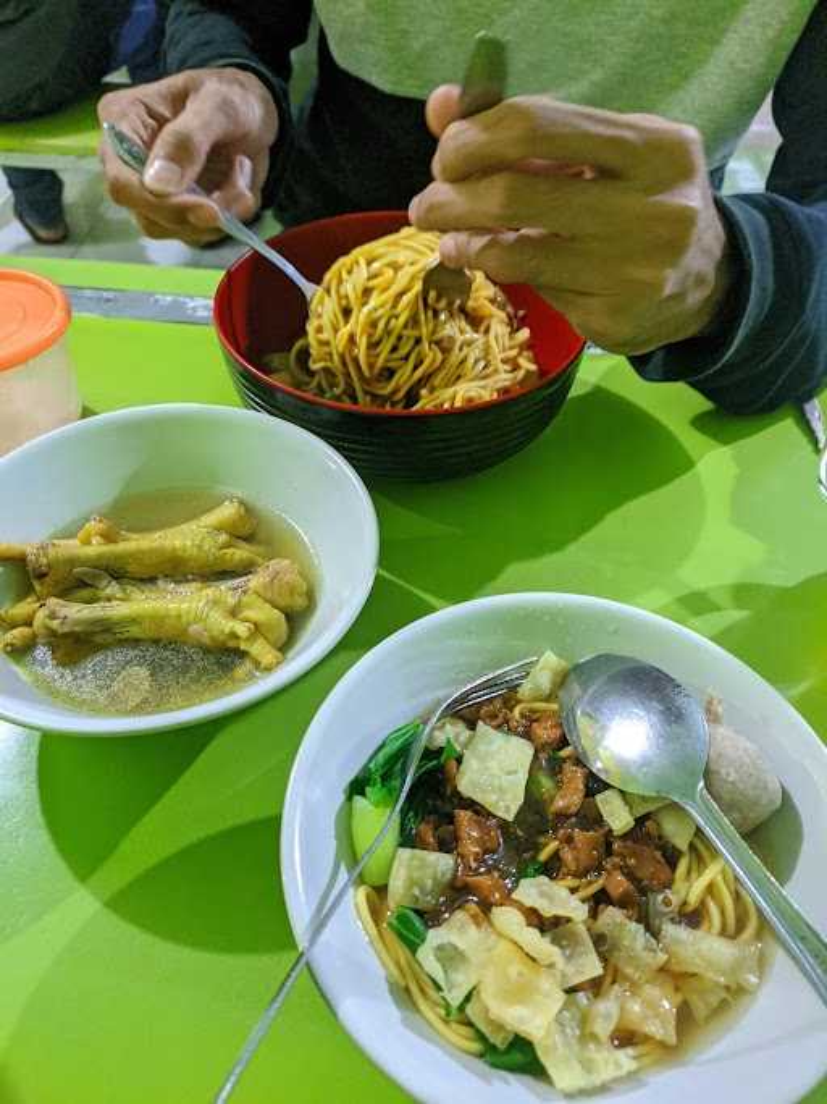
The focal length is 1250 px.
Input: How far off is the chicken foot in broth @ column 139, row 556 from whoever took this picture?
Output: 19.7 inches
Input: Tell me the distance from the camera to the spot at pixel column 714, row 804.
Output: 16.4 inches
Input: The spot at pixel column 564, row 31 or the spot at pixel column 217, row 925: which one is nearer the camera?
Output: the spot at pixel column 217, row 925
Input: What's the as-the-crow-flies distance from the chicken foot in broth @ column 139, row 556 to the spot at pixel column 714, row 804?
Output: 9.5 inches
